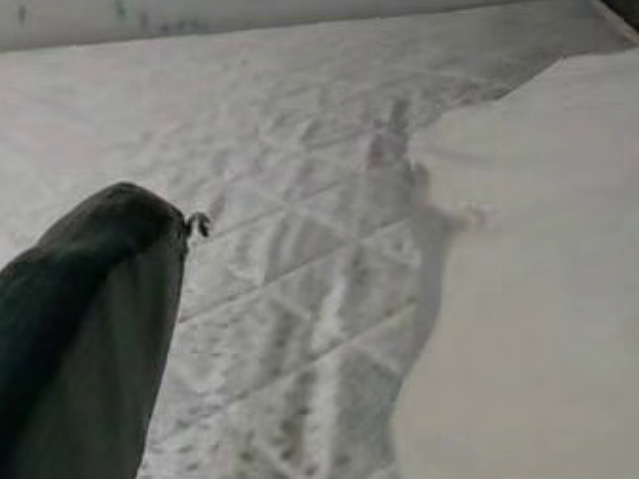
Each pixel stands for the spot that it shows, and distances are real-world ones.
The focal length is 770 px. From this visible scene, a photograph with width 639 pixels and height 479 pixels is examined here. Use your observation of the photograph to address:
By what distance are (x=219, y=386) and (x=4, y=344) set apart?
1.433 ft

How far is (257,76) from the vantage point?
1.082m

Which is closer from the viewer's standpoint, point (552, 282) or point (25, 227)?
point (552, 282)

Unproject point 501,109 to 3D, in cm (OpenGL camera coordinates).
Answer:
(12.3, 8.8, -51.2)

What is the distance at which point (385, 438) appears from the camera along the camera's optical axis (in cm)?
43.8

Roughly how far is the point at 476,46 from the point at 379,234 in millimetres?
541

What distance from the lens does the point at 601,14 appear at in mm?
1130

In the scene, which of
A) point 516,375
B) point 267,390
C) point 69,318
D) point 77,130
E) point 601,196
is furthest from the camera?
point 77,130

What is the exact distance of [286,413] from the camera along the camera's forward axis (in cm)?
46.6

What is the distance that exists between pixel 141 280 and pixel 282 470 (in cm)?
36.2

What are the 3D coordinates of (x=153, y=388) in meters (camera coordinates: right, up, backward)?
(-0.020, -0.018, -0.095)

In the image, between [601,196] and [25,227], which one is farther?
[25,227]

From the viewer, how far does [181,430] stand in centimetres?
46.3

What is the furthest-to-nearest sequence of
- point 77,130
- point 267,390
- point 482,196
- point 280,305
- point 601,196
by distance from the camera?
point 77,130 → point 280,305 → point 267,390 → point 482,196 → point 601,196

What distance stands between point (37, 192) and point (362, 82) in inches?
16.40

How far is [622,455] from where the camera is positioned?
8.40 inches

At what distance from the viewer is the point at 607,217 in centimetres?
30.0

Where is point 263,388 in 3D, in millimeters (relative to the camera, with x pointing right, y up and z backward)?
(-34, -91, -487)

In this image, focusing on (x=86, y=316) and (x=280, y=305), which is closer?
(x=86, y=316)

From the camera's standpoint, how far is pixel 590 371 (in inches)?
9.56

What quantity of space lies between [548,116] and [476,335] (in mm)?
180

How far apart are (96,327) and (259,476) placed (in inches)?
14.63

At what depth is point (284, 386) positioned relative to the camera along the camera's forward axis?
0.487 meters
